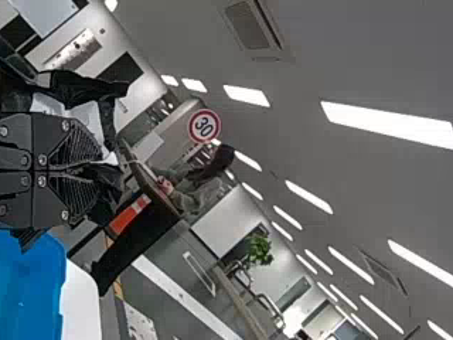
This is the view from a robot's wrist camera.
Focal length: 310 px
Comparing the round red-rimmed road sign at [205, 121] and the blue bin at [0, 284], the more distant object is the round red-rimmed road sign.
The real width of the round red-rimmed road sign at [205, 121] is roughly 44.1 centimetres.
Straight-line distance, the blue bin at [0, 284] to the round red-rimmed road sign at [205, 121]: 371.9 centimetres.
